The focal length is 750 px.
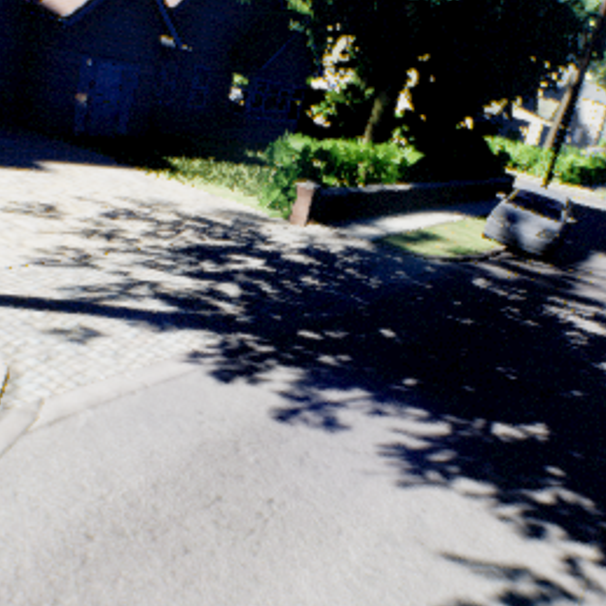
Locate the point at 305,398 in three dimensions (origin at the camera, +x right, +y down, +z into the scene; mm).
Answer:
(17, 1070, 8420)

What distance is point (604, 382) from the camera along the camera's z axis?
11.6 metres

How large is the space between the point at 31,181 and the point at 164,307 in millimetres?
6990

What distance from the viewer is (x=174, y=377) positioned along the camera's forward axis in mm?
8134

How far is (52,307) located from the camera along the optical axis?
9074mm

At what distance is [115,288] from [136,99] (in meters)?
15.4

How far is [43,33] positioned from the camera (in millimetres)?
20919

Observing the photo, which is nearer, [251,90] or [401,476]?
[401,476]

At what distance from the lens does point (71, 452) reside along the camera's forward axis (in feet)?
20.7

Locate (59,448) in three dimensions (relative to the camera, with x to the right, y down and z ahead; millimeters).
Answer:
(-2069, 1224, 6334)

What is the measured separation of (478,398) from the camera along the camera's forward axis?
31.7 feet

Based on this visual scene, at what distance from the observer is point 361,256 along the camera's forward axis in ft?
51.3

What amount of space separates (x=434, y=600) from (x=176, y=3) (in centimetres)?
2353

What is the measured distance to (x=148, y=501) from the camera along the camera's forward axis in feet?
19.4

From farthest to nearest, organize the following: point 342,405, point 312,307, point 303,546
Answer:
1. point 312,307
2. point 342,405
3. point 303,546

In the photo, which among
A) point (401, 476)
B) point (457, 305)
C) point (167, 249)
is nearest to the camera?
point (401, 476)

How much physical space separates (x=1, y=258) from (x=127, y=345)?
10.2ft

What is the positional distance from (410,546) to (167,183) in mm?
13846

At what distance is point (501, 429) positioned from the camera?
8930mm

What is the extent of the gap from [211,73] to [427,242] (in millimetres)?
14134

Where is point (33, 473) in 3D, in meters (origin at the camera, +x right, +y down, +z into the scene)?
(-2.13, 1.35, 5.91)

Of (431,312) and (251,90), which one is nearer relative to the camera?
(431,312)

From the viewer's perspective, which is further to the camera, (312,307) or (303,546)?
(312,307)
